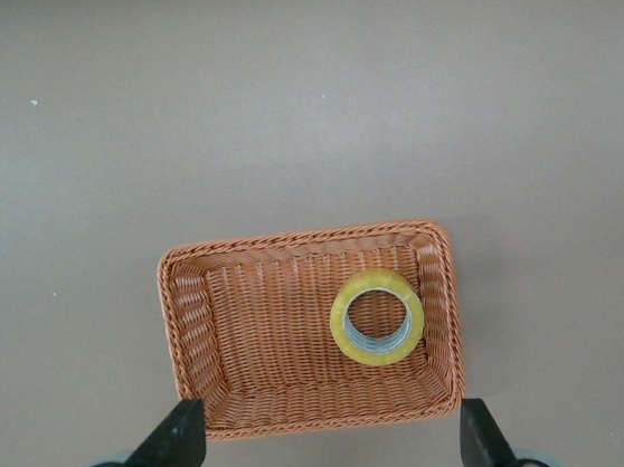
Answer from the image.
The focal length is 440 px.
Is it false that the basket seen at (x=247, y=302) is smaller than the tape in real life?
Yes.
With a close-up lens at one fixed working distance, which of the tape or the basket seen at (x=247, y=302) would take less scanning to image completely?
The tape.
